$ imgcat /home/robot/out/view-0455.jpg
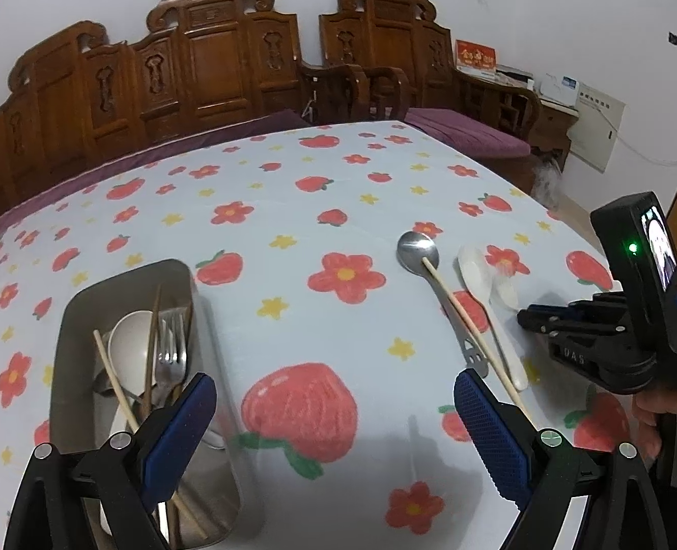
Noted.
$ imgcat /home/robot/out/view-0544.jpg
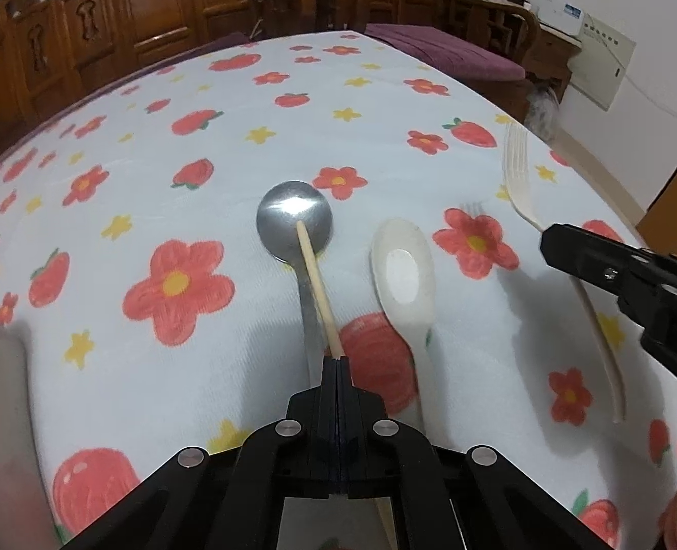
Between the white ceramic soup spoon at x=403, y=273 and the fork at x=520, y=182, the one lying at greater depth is the white ceramic soup spoon.
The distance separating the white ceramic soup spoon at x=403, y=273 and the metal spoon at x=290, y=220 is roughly 2.6 inches.
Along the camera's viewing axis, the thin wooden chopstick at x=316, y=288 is 5.7 inches out.
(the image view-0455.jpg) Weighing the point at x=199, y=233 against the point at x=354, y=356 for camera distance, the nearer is the point at x=354, y=356.
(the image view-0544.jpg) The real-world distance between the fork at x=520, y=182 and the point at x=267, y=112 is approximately 9.2 inches.
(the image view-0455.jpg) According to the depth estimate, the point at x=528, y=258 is 12.6 inches from the camera.
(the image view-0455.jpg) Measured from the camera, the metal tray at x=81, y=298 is 7.8 inches away.
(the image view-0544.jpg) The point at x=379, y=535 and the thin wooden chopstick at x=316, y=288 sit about 4.6 inches from each other.
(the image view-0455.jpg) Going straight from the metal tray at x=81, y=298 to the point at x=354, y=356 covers 9.2 inches.
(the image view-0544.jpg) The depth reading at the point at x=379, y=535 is 3.8 inches.
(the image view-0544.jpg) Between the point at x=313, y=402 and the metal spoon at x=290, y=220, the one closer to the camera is the point at x=313, y=402.
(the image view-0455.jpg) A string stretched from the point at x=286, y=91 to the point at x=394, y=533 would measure 53.4 inches.
